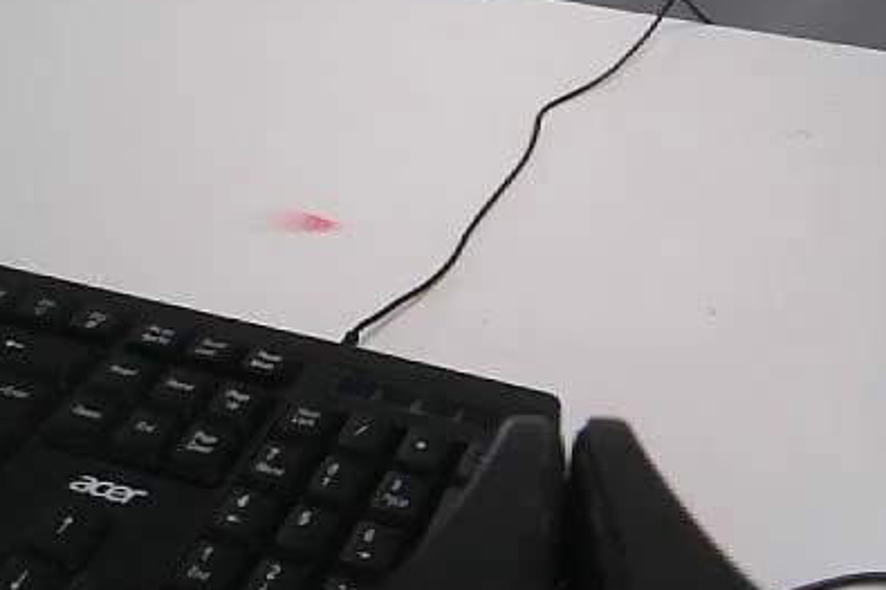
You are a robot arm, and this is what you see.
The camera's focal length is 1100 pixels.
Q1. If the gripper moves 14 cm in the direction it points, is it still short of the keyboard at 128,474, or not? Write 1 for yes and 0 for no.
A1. 1

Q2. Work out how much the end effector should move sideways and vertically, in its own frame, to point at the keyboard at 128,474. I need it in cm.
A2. Left by 12.2 cm / down by 10.0 cm.

